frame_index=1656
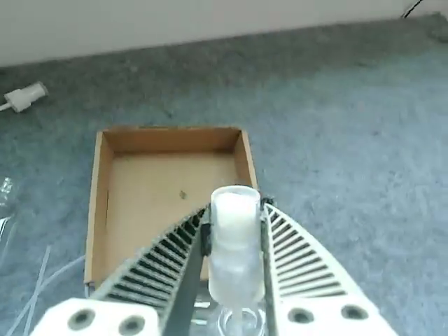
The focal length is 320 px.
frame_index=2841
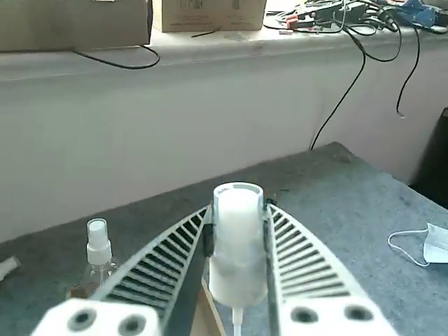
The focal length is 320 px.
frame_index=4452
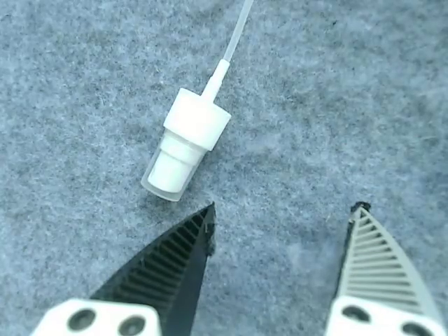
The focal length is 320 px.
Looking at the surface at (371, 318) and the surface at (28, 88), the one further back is the surface at (28, 88).
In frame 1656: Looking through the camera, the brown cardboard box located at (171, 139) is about 34.2 cm away.
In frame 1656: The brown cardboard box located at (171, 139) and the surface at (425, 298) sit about 30.6 cm from each other.
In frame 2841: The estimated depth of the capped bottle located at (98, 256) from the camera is 30.4 cm.
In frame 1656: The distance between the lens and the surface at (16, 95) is 35.3 cm.
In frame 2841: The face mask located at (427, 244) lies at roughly 51.6 cm from the camera.
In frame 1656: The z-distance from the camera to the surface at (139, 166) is 34.8 cm.
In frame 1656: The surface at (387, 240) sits 34.4 cm from the camera.
